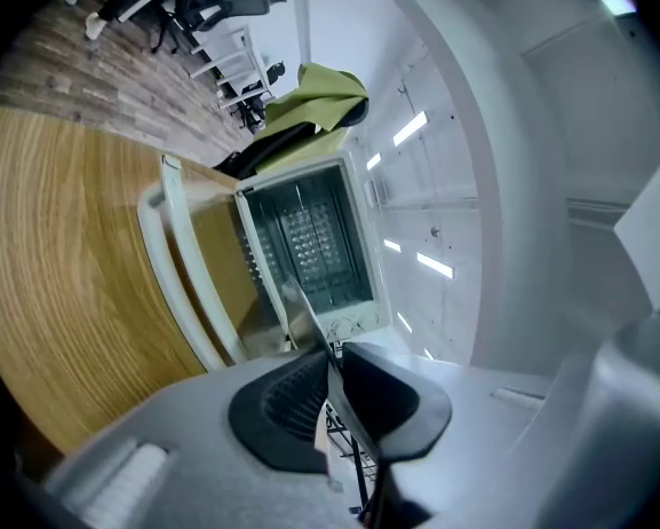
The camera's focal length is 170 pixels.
Of the two, pixel x=443, y=214 and pixel x=414, y=123, the one nearest the camera is pixel x=414, y=123.
Along the optical axis, pixel x=486, y=307 lies beyond pixel x=479, y=184 by 0.26 meters.
Pixel x=464, y=250 and pixel x=444, y=144 differ in depth, and the closer of them is pixel x=444, y=144.
Pixel x=432, y=195 appears at a camera distance of 3.25 meters.
